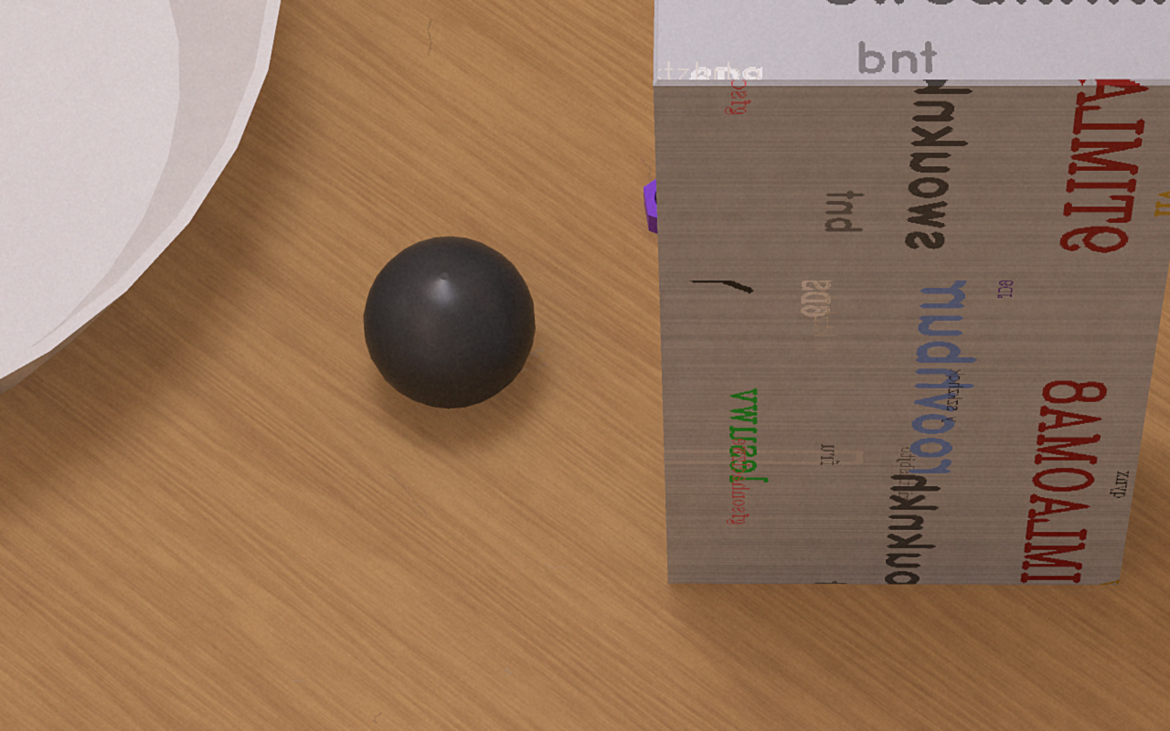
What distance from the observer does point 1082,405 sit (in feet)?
2.798

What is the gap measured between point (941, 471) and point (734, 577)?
2.42 inches

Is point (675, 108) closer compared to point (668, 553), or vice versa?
point (675, 108)

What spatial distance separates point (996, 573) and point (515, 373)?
11.1cm

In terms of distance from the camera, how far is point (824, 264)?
2.660 ft

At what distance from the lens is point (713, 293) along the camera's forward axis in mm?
820

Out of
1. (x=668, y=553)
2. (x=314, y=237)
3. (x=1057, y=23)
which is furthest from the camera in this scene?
(x=314, y=237)

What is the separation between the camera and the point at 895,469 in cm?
87.6

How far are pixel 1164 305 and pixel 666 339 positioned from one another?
16.2 cm

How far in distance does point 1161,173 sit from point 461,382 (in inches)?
7.61

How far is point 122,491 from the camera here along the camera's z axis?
3.070ft

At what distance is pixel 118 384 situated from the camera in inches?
37.39

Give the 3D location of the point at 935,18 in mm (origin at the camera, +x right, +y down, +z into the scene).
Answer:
(62, -61, 767)

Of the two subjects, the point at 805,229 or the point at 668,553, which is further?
the point at 668,553

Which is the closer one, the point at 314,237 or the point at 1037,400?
the point at 1037,400

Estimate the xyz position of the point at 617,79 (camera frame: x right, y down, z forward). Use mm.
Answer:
(7, -65, 988)

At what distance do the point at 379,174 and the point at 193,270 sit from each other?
0.157 ft

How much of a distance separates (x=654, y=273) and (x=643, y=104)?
4.5 cm

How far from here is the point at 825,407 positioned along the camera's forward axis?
856 mm

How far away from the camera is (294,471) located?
3.074ft

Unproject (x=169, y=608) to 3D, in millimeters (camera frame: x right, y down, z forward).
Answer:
(-88, 51, 921)

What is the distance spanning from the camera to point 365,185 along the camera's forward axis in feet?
3.198

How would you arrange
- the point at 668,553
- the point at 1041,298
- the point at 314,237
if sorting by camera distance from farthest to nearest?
the point at 314,237 > the point at 668,553 > the point at 1041,298
